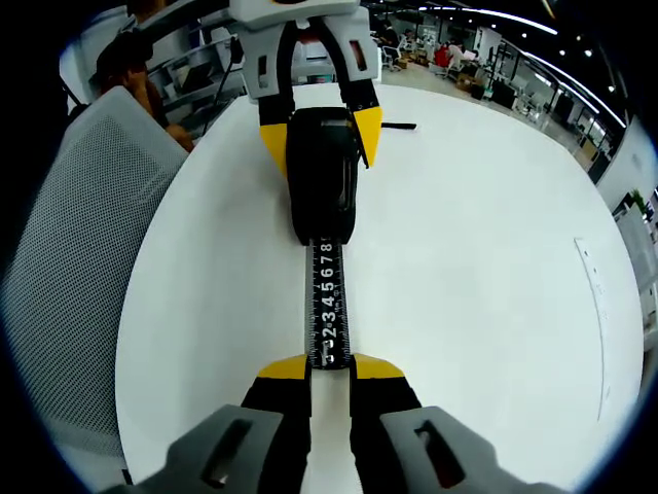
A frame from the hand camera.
Find the distance between the spot at (463,292) and the camera. Give it in mm. Format: JSON
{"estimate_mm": 141}
Find the distance between the spot at (206,254) and the camera. Give it in mm. Format: JSON
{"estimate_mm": 163}
Find the distance between the spot at (230,345) and the camera. Give it in mm. Format: JSON
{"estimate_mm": 127}
Find the distance between the blade located at (327,298) and the camera. Give it in mm. Format: JSON
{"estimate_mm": 133}
Find the distance between the spot at (258,330) and the camera. Give it in mm. Format: JSON
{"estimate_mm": 133}
Find the distance between the spot at (322,396) and the camera. Give it in mm. Format: JSON
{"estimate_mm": 111}
